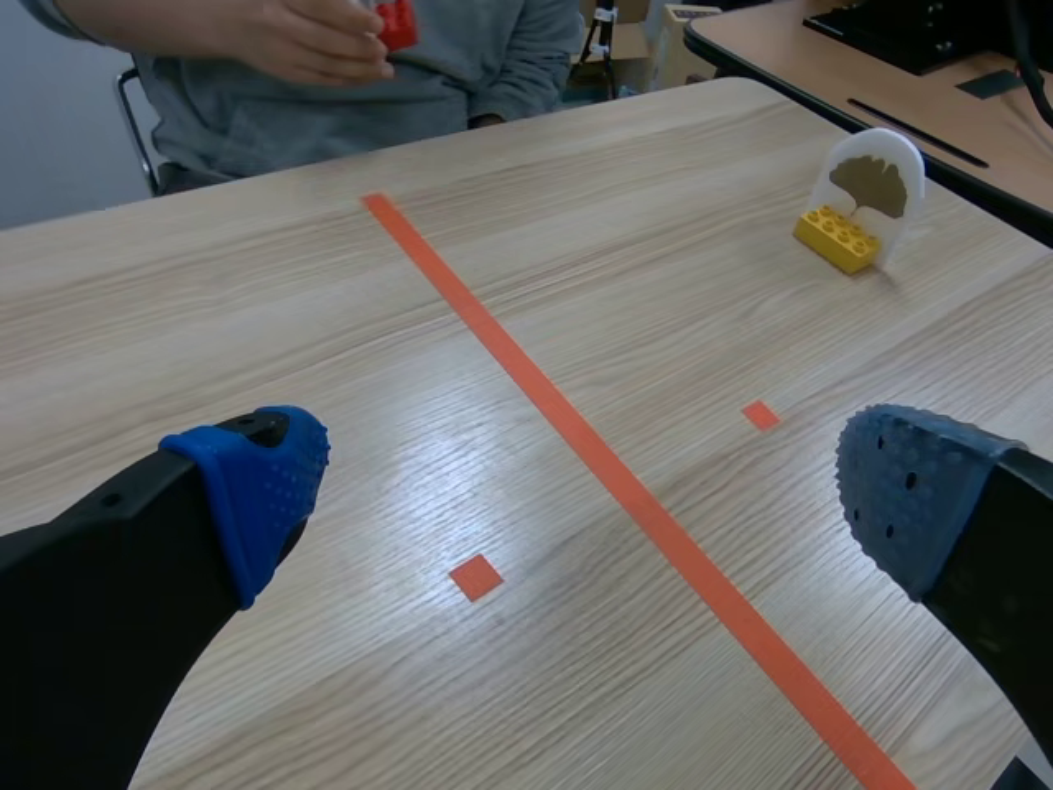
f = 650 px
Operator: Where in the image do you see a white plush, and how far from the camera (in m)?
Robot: Not in the image.
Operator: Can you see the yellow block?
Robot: Yes.
